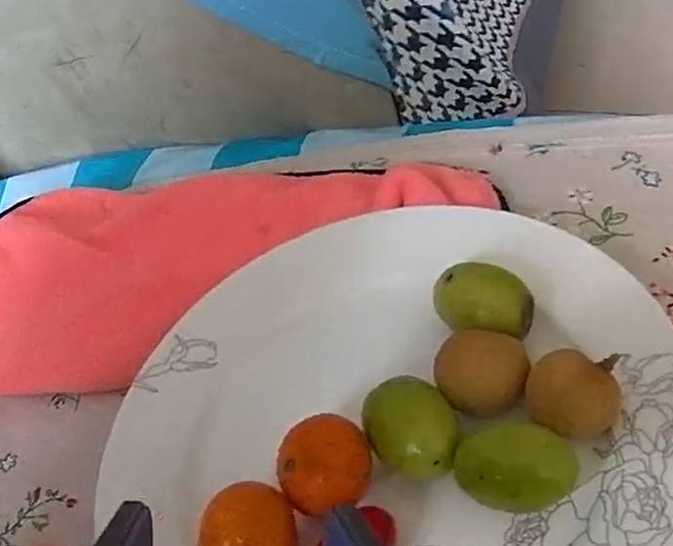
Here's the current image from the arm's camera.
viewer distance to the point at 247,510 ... 20 centimetres
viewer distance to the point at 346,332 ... 27 centimetres
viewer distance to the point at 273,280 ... 29 centimetres
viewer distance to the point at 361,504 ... 22 centimetres
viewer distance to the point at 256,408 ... 26 centimetres
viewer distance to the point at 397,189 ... 30 centimetres
